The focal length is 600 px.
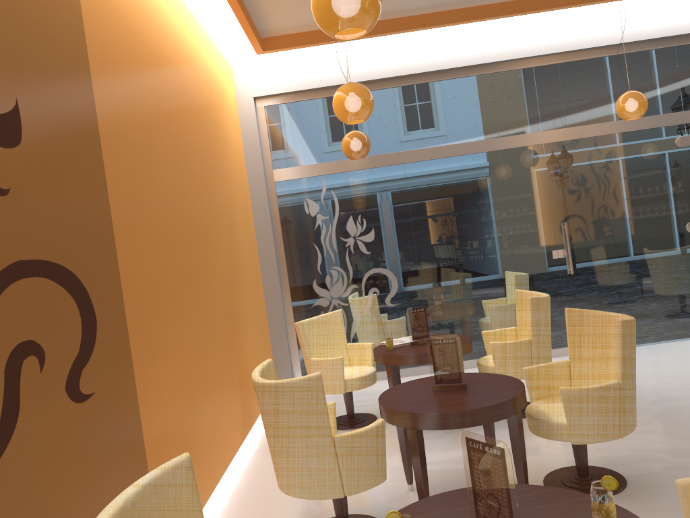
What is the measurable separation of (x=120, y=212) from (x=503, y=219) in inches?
194

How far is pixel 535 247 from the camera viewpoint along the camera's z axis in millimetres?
7007

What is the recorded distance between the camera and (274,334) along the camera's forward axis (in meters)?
7.03

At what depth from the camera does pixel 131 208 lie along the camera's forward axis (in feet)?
10.8

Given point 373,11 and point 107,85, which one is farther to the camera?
point 107,85

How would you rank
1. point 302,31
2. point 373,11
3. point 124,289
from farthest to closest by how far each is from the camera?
point 302,31
point 124,289
point 373,11

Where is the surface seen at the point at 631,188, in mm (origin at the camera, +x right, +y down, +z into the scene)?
(3339, -820, 6959)

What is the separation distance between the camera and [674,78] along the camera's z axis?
22.7 ft

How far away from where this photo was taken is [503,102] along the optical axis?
6977mm

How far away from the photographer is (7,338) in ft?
6.61

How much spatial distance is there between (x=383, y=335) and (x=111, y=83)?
15.1 ft

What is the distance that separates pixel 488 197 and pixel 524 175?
0.49m

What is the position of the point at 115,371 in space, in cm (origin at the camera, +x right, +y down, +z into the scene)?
(-108, 53, 281)

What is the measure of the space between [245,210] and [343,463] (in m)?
4.05

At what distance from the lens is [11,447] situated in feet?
6.42

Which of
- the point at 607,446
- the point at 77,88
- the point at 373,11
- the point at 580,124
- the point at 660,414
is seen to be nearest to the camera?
the point at 373,11

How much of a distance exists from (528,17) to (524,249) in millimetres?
2600

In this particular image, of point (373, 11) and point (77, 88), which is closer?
point (373, 11)

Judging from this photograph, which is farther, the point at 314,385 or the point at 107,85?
the point at 107,85

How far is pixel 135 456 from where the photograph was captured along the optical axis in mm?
2901

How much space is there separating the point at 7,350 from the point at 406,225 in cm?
541

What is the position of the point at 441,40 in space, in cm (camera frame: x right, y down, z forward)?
(112, -252, 690)

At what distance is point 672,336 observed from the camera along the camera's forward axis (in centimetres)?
698
